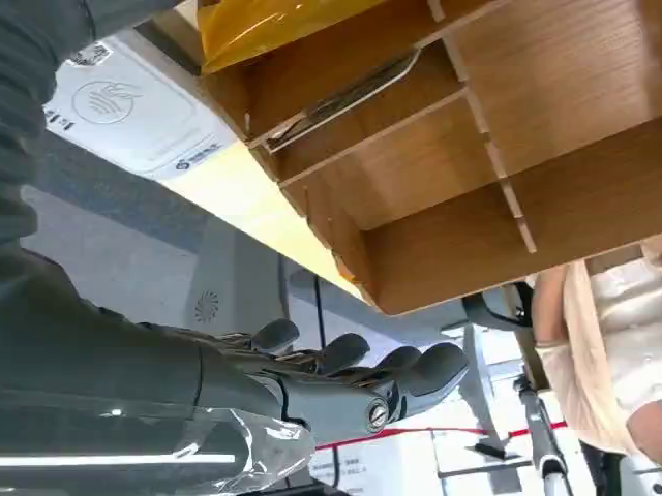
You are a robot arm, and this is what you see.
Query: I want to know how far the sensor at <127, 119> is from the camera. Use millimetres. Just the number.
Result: 251
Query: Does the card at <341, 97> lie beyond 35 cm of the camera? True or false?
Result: False.
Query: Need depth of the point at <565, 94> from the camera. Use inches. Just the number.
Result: 9.0
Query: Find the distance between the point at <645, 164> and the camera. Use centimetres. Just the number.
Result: 22.9
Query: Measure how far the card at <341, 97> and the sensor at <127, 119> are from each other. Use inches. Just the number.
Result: 5.3
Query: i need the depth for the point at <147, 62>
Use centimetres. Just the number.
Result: 22.2
